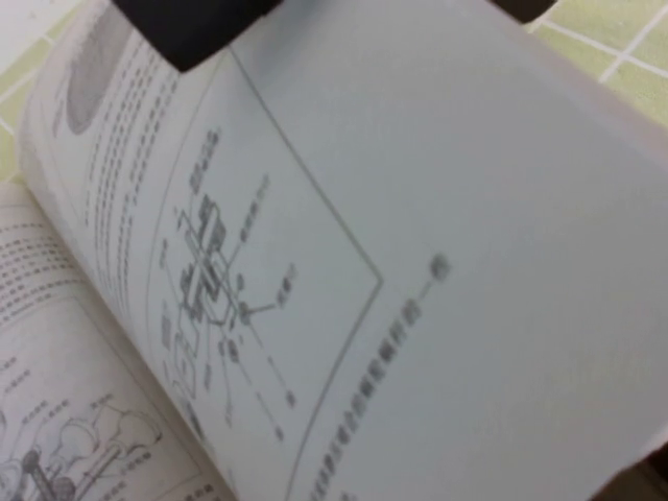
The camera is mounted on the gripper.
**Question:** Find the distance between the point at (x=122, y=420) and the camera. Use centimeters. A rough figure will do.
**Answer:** It's 22 cm away.

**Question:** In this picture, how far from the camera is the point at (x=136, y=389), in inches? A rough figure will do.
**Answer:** About 9 in.

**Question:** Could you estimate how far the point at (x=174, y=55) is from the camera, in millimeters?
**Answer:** Approximately 114 mm.

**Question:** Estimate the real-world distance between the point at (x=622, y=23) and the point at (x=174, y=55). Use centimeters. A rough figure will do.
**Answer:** Approximately 26 cm.

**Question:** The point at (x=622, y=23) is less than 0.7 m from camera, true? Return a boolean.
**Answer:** True

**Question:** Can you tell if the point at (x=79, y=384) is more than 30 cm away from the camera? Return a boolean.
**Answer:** False

